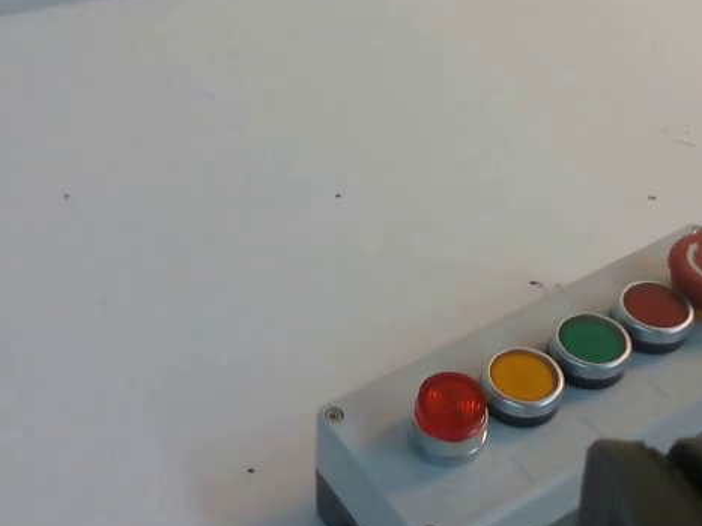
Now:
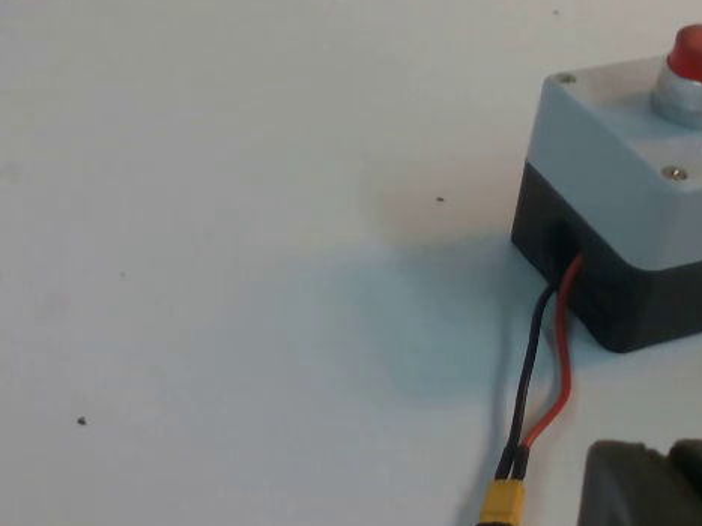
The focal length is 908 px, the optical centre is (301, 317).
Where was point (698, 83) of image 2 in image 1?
[442, 440]
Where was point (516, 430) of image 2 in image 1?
out of view
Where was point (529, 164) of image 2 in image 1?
[318, 471]
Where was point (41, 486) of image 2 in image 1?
out of view
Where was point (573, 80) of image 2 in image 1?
[341, 415]
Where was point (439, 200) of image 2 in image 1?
[250, 472]
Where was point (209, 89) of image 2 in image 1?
[17, 353]
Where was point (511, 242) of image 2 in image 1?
[318, 516]
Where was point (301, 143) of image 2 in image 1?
[114, 414]
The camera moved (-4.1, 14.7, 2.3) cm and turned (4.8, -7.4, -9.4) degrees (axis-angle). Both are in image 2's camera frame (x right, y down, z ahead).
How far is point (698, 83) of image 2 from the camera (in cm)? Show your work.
Match in image 1: (442, 440)
Lens distortion: small
With the camera's turn undone = (442, 440) rotated by (-4.8, 7.4, 9.4) degrees = (538, 555)
Disparity in y = 555 - 83 = 472 px
Pixels from centre = 555 - 317 = 238 px
Depth = (focal length * move down - pixels from centre * move ahead) / disparity = (908 * 14.7 - 238 * 2.3) / 472 = (13347.6 - 547.4) / 472 = 12800.2 / 472 = 27.1 cm
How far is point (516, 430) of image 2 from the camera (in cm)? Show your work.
Match in image 1: out of view, so can't triangulate
Estimated depth ≈ 27.5 cm
